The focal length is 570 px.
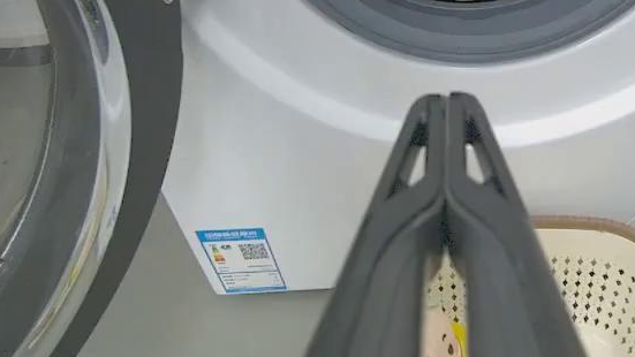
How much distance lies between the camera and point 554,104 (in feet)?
1.490

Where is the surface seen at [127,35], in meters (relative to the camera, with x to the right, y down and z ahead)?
(-0.112, -0.086, 0.361)

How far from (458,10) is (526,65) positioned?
0.240ft

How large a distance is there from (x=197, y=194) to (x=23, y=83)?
0.847 feet

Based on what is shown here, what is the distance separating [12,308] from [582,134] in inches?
15.81

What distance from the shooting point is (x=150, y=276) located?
789 mm

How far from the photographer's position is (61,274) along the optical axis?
0.991 feet

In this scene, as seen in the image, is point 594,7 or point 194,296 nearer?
point 594,7

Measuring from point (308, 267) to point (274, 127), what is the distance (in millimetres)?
196

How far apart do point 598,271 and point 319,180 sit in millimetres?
285

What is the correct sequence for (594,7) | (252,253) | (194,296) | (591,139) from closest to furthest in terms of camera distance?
1. (594,7)
2. (591,139)
3. (252,253)
4. (194,296)

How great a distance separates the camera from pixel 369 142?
49.6cm

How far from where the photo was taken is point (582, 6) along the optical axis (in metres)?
0.388

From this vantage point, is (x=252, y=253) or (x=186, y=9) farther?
(x=252, y=253)

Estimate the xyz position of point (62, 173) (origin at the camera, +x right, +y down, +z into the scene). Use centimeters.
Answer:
(-13.3, -0.5, 34.5)

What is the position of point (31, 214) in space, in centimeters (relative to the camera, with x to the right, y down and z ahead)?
(-15.2, 1.7, 35.7)

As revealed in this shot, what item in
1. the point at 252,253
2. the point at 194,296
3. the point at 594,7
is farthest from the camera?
the point at 194,296

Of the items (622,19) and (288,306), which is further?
(288,306)

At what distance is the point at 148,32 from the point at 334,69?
15.1cm

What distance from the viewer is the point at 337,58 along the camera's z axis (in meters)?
0.462

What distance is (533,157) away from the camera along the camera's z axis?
1.576 ft

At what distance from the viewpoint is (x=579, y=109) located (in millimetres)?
451

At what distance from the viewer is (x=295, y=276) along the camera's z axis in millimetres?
654
